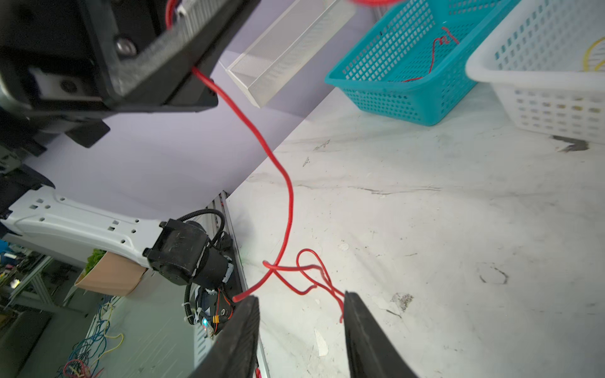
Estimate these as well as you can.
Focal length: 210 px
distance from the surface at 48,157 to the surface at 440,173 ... 0.800 m.
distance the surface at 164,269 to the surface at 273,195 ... 0.250 m.
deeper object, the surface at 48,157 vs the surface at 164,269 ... The surface at 48,157.
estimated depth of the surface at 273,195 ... 0.506 m.
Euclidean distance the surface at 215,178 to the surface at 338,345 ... 0.551 m.
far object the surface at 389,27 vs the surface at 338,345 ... The surface at 389,27.
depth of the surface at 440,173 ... 0.296 m.
